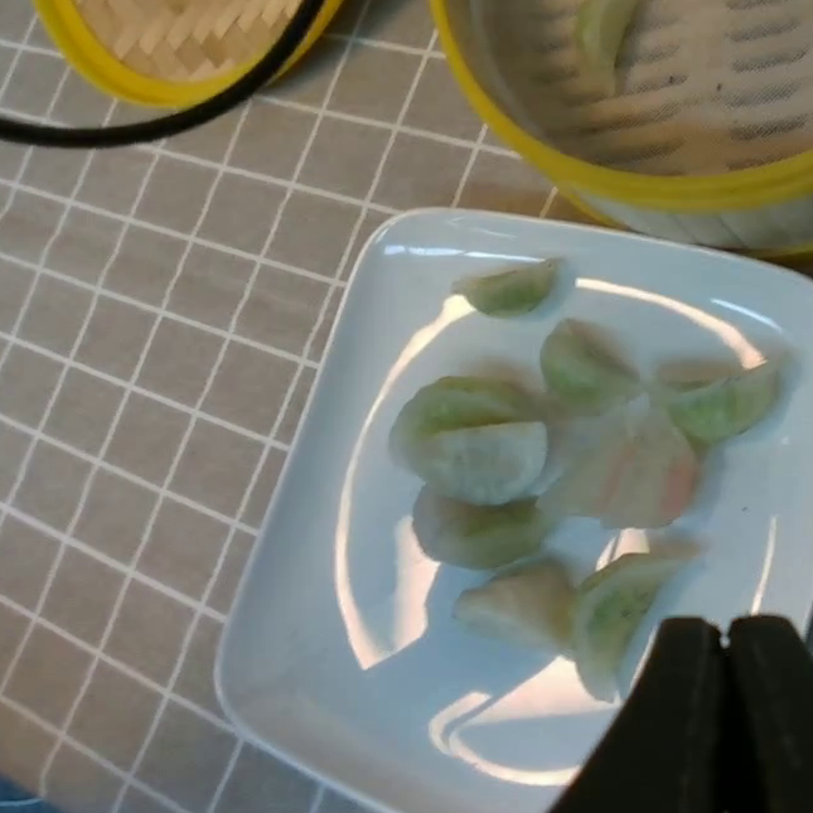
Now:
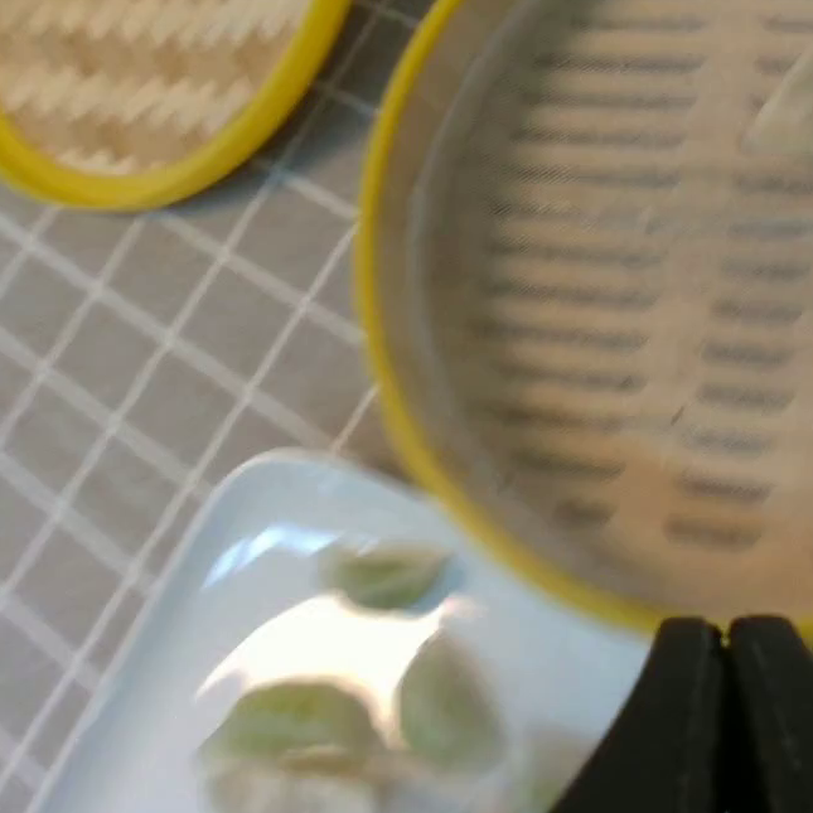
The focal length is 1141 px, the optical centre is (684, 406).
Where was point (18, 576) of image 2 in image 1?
[206, 394]
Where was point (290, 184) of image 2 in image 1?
[364, 45]
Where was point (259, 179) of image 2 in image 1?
[338, 49]
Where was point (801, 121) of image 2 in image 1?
out of view
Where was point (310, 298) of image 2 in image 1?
[400, 121]
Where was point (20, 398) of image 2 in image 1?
[178, 266]
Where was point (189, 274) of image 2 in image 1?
[297, 133]
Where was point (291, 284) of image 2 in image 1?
[382, 119]
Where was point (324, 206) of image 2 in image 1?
[396, 51]
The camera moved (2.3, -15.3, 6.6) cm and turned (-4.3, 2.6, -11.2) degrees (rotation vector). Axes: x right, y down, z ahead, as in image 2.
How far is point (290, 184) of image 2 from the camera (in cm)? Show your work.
Same point in image 1: (364, 45)
Lens distortion: small
Without the rotation = (364, 45) rotated by (4.3, -2.6, 11.2) degrees = (386, -120)
Parallax in y = -120 - 184 = -304 px
Pixels from centre = -120 - 406 = -526 px
Depth = (focal length * move down - pixels from centre * move ahead) / parallax = (1141 * (-15.3) - (-526) * 6.6) / (-304) = (-17457.3 - (-3471.6)) / (-304) = -13985.7 / (-304) = 46.0 cm
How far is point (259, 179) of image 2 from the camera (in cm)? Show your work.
Same point in image 1: (338, 49)
Lens distortion: small
Without the rotation = (338, 49) rotated by (4.3, -2.6, 11.2) degrees = (358, -122)
Parallax in y = -122 - 179 = -301 px
Pixels from centre = -122 - 406 = -528 px
Depth = (focal length * move down - pixels from centre * move ahead) / parallax = (1141 * (-15.3) - (-528) * 6.6) / (-301) = (-17457.3 - (-3484.8)) / (-301) = -13972.5 / (-301) = 46.4 cm
